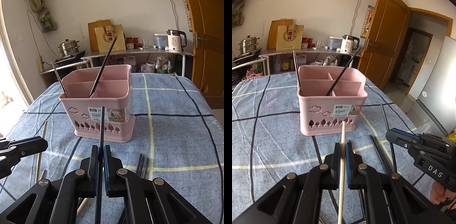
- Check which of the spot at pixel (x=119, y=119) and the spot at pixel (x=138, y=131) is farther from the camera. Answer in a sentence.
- Of the spot at pixel (x=119, y=119) and the spot at pixel (x=138, y=131), the camera is farther from the spot at pixel (x=138, y=131).
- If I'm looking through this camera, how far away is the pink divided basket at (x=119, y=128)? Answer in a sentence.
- The estimated depth of the pink divided basket at (x=119, y=128) from the camera is 23 centimeters.
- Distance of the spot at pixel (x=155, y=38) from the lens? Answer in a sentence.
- The z-distance from the camera to the spot at pixel (x=155, y=38) is 113 centimeters.
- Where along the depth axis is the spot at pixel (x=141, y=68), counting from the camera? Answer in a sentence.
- The spot at pixel (x=141, y=68) has a depth from the camera of 142 centimeters.
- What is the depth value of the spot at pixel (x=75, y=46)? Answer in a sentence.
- The depth of the spot at pixel (x=75, y=46) is 126 centimeters.
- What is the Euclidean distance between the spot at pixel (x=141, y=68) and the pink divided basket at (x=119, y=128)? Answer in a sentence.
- The distance separating the spot at pixel (x=141, y=68) and the pink divided basket at (x=119, y=128) is roughly 139 centimeters.
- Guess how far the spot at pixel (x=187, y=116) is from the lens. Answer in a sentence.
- The distance between the lens and the spot at pixel (x=187, y=116) is 28 centimeters.
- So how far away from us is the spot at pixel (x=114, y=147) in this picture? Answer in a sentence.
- The spot at pixel (x=114, y=147) has a depth from the camera of 24 centimeters.
